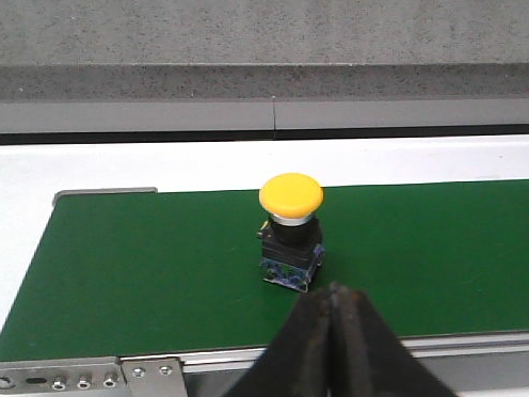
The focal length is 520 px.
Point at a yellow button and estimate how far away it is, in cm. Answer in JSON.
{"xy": [291, 194], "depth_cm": 31.7}
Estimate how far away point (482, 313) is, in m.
0.344
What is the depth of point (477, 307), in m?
0.347
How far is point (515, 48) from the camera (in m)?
0.577
